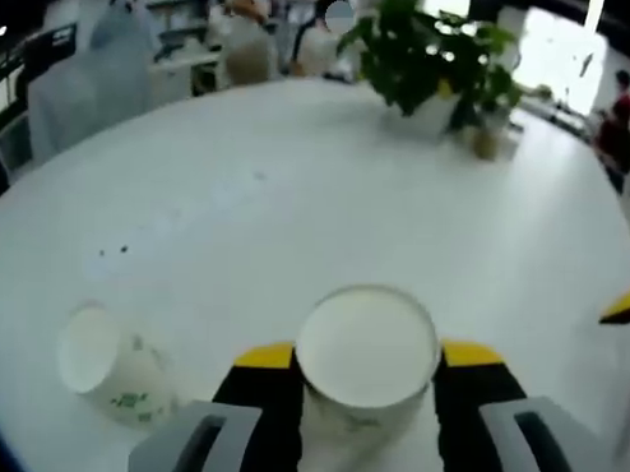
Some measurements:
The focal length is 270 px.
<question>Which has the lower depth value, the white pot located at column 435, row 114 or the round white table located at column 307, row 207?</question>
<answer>the round white table</answer>
